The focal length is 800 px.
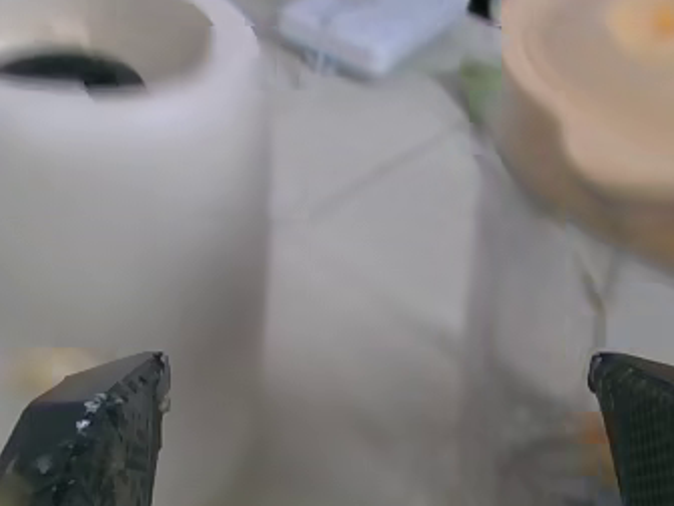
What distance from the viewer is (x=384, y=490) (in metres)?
0.282

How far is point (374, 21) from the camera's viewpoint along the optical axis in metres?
0.582

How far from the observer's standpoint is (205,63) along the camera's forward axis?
206mm

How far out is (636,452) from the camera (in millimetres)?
89

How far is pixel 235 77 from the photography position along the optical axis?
20.0cm

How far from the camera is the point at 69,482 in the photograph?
0.208 ft

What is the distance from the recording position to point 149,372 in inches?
3.74

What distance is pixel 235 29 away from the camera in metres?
0.219

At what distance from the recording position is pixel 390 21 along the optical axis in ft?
1.935
